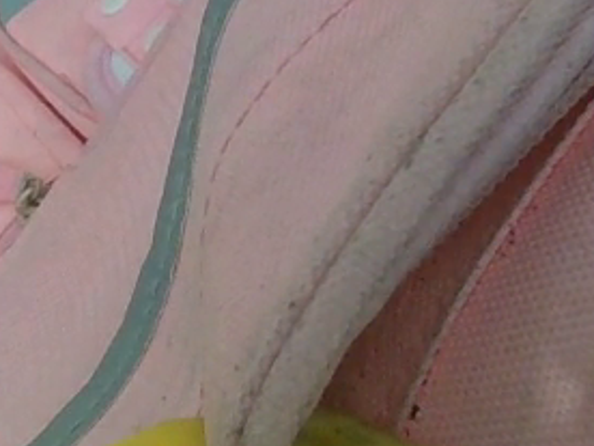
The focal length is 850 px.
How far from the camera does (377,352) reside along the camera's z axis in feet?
0.302

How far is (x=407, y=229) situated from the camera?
7.6 cm

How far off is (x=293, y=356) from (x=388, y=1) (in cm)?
4.1

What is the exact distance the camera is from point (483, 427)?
0.286ft

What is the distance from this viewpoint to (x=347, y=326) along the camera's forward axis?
7.6 centimetres

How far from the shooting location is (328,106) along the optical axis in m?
0.089

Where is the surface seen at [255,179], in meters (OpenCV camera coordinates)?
(-0.005, -0.005, 0.092)

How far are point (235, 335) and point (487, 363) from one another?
2.6 cm

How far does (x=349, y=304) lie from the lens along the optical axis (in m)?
0.076

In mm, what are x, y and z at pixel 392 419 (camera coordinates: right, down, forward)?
(10, 20, 92)

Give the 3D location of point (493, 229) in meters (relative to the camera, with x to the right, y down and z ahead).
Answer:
(0.020, 0.000, 0.090)

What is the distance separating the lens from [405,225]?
0.251 feet

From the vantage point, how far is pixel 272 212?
3.41 inches

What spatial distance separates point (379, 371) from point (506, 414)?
13 mm

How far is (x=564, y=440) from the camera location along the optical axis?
0.083 metres
